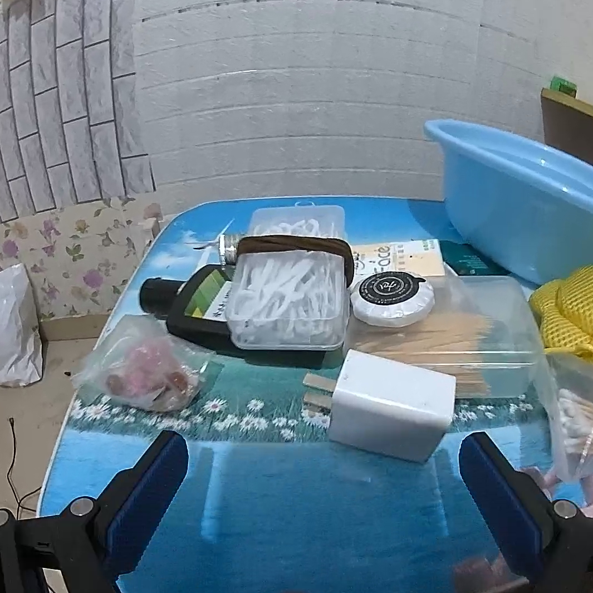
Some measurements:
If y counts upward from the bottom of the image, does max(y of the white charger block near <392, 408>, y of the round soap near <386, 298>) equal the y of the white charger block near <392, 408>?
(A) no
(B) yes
A
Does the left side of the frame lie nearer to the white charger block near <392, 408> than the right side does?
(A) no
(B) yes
A
